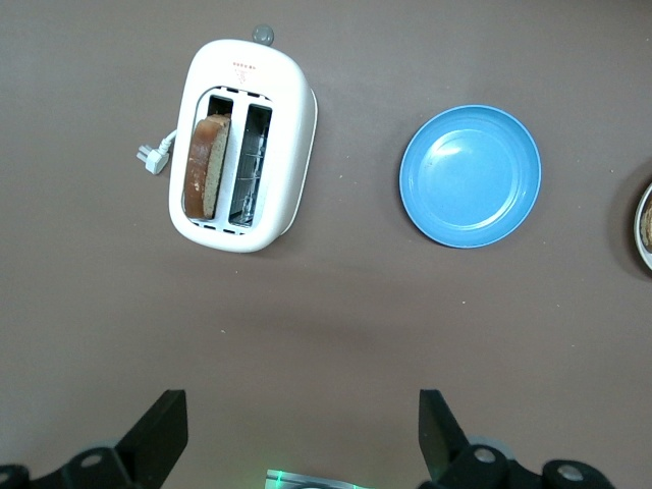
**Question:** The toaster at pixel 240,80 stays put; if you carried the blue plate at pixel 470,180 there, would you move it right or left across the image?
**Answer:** left

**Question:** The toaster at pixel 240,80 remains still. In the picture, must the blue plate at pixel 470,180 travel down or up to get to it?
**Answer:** up

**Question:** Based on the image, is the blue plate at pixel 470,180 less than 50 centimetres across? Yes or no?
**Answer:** Yes.

